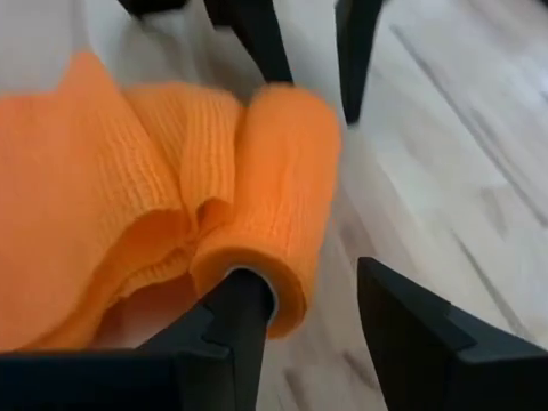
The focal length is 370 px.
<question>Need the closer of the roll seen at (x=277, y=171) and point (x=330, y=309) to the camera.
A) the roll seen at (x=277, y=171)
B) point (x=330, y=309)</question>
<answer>A)</answer>
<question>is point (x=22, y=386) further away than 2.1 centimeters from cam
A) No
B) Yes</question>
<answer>B)</answer>
